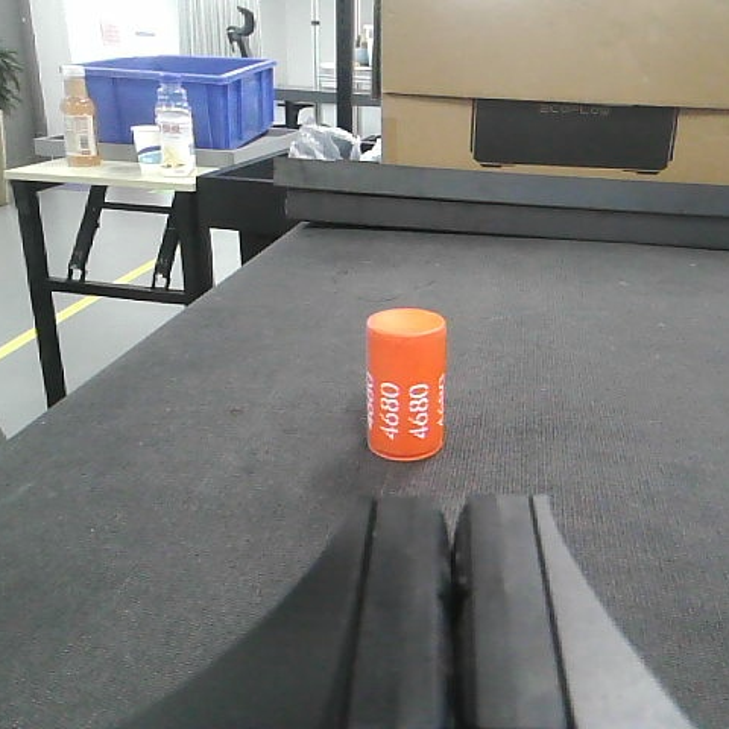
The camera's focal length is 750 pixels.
<question>Let's figure out how wide the plain orange cylinder is. Answer in a sentence.</question>
<answer>I'd say 4.4 centimetres.</answer>
<question>Longest visible extent of the plain orange cylinder? Answer in a sentence.</question>
<answer>It measures roughly 8.8 centimetres.</answer>
<question>Need to know the nearer one: the plastic bag located at (315,143) or the cardboard box located at (714,148). Answer in a sentence.</question>
<answer>That would be the cardboard box.</answer>
<question>I'd like the distance from the camera to the plain orange cylinder. Tell me briefly.</question>
<answer>Looks like 40.8 centimetres.</answer>
